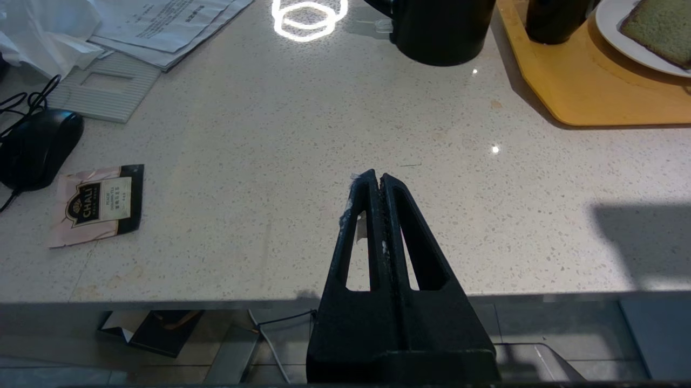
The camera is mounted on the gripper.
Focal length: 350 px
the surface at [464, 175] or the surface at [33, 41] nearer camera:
surface at [464, 175]
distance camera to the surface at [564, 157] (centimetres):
41
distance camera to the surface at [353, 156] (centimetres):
42
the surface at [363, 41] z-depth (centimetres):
53
